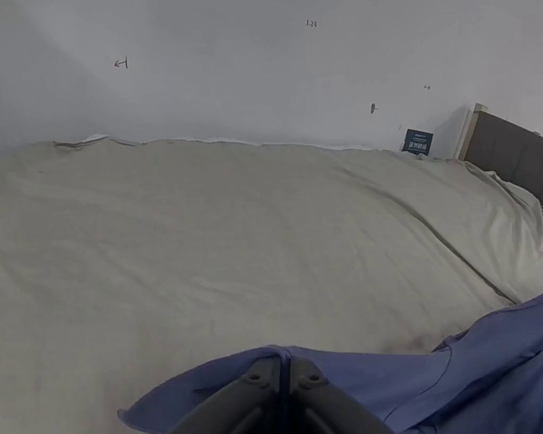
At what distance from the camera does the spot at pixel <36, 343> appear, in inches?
10.3 inches
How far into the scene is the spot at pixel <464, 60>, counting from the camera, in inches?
44.6 inches
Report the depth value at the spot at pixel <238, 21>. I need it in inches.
34.6 inches
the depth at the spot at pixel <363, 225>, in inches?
23.6 inches
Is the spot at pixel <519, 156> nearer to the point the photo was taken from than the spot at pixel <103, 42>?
no
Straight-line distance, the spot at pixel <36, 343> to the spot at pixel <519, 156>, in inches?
62.2 inches
